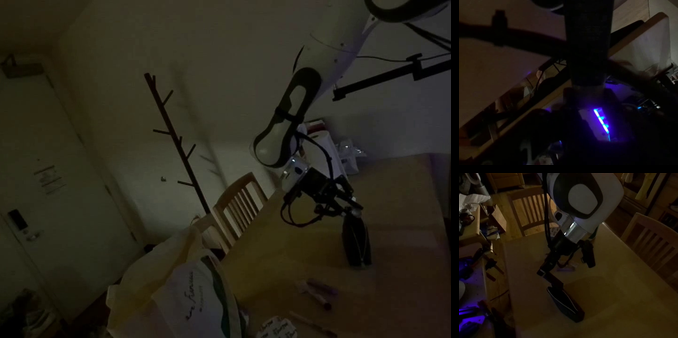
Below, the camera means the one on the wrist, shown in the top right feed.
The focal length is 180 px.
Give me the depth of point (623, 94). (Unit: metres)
~0.681 metres

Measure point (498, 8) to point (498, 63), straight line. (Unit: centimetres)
~12.3 centimetres

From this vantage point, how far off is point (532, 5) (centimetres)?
~30.2 centimetres

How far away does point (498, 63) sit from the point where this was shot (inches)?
~14.4 inches

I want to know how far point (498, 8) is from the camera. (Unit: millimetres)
~276 millimetres

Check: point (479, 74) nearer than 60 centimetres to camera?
yep

